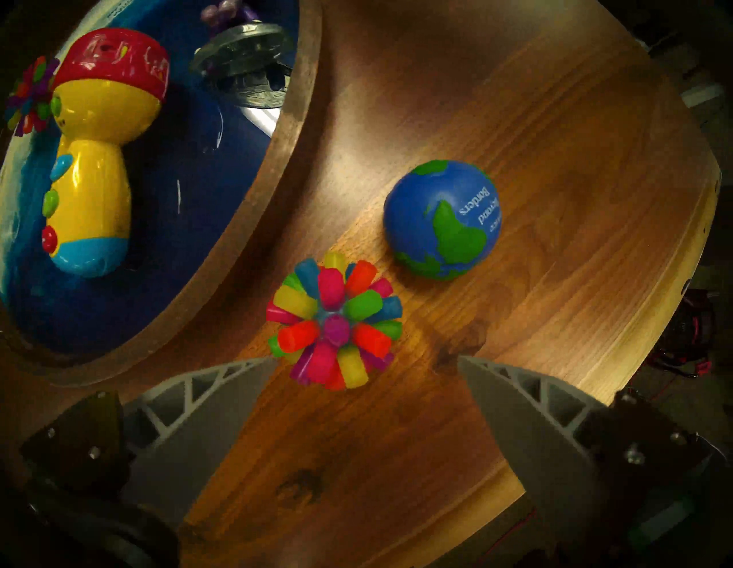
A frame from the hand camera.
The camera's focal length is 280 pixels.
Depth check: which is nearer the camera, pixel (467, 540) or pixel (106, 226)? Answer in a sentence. Looking at pixel (467, 540) and pixel (106, 226), what sits nearer the lens is pixel (106, 226).
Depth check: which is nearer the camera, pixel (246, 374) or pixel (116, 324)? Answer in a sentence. Looking at pixel (246, 374) and pixel (116, 324), what sits nearer the lens is pixel (246, 374).
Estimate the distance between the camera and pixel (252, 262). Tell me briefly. The depth at pixel (252, 262) is 7 inches.
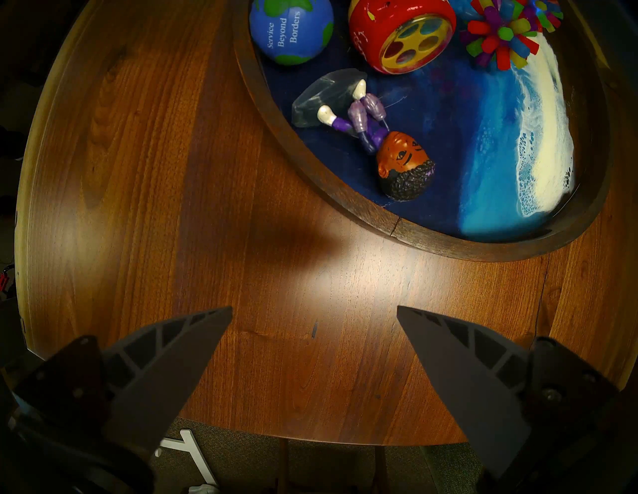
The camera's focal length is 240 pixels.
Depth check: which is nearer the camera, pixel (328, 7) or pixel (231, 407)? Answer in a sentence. Looking at pixel (328, 7) and pixel (231, 407), what sits nearer the lens is pixel (328, 7).
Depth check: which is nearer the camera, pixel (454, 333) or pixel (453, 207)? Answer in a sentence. Looking at pixel (454, 333) and pixel (453, 207), what sits nearer the lens is pixel (454, 333).
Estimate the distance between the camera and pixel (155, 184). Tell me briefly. The depth at pixel (155, 184) is 8 inches.
